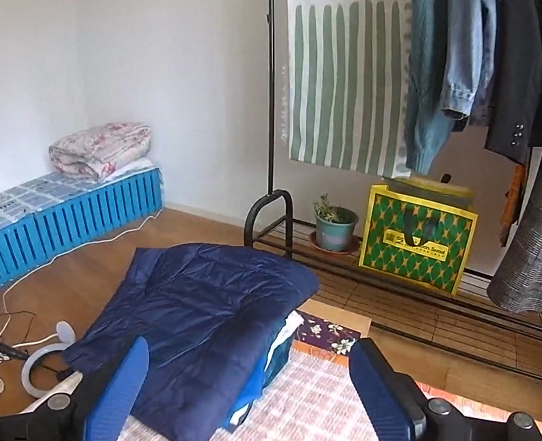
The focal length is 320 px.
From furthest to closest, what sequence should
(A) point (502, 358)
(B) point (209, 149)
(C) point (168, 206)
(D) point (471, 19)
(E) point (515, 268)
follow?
(C) point (168, 206) → (B) point (209, 149) → (A) point (502, 358) → (E) point (515, 268) → (D) point (471, 19)

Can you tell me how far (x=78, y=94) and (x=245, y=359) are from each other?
2.68 meters

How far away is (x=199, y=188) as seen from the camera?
6.338 ft

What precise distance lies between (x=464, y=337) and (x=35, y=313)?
1714mm

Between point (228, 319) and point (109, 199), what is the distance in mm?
1607

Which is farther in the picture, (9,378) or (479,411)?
(9,378)

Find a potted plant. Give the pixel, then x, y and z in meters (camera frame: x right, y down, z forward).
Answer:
[331, 222], at (0.207, 0.004, 1.099)

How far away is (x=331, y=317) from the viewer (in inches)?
37.28

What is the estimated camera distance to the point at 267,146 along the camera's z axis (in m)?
1.60

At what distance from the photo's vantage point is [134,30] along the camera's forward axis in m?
1.78

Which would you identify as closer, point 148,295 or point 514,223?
point 148,295

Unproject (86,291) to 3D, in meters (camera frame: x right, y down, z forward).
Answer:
(-0.811, 0.303, 1.244)

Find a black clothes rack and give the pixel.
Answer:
(464, 314)

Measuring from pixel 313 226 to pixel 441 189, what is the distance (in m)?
0.56

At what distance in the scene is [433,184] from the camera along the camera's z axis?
0.92 metres

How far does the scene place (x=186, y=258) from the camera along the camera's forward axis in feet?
1.91

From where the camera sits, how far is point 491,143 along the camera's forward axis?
580mm

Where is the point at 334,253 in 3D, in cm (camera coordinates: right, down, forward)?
(21.8, 10.9, 109.8)

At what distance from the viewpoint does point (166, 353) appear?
0.41 m
